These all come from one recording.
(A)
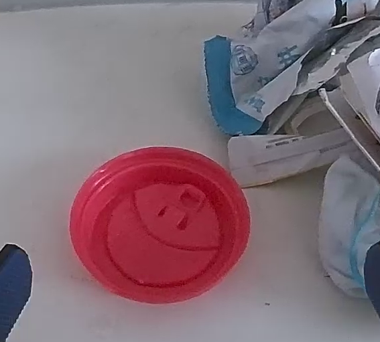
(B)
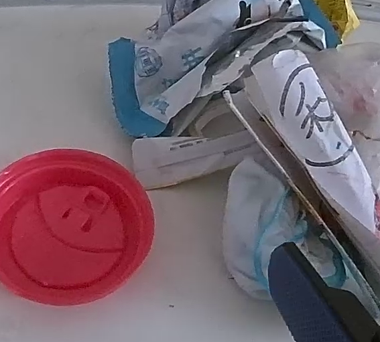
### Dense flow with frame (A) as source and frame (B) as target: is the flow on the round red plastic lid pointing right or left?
Left.

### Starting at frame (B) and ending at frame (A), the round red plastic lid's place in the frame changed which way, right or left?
Right.

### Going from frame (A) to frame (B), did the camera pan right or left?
Right.

